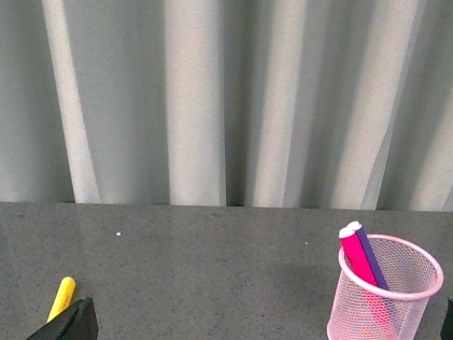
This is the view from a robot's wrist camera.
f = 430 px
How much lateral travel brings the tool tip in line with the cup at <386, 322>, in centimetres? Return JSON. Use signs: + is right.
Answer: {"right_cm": 13}
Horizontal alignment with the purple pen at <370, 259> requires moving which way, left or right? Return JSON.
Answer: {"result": "right"}
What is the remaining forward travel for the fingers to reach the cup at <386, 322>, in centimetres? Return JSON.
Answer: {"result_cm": 20}
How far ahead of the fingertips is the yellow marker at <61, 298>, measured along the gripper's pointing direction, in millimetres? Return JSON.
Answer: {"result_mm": 279}
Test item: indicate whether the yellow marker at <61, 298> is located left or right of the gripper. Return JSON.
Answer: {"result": "left"}
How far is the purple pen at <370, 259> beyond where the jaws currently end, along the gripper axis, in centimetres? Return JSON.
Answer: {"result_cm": 23}
